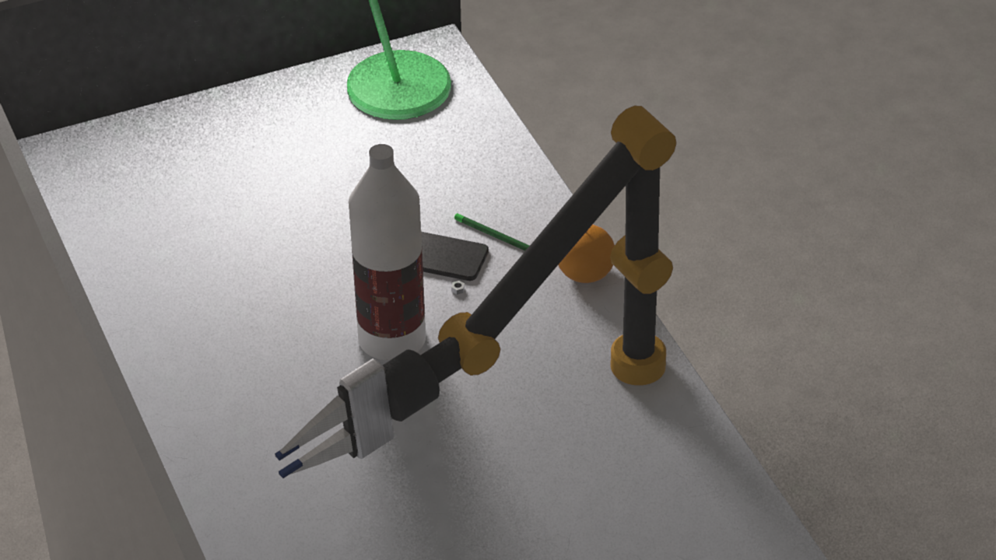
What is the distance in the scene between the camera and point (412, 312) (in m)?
3.146

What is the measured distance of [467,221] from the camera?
3373 millimetres

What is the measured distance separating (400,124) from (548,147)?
1466 mm

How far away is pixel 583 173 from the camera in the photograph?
16.159 ft

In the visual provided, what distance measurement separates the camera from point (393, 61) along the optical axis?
3.562 meters

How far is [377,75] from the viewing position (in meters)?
3.597

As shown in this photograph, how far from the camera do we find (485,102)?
3.577 metres

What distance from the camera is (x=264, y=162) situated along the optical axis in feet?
11.429

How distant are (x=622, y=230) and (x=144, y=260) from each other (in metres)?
1.630

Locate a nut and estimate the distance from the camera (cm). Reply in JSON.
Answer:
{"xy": [457, 287], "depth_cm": 328.8}

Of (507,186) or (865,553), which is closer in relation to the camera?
(507,186)

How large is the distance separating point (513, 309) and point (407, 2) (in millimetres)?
828

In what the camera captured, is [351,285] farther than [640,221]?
Yes

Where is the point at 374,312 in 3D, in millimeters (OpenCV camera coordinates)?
(-155, 41, 3135)

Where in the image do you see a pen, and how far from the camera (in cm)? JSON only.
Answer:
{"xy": [491, 232], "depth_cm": 335.6}

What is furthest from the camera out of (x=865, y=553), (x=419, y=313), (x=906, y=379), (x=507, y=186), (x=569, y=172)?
(x=569, y=172)

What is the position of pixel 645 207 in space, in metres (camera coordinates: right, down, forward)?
(0.175, -0.087, 2.961)

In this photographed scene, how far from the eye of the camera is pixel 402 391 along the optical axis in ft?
9.612

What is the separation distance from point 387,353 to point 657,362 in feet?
1.131
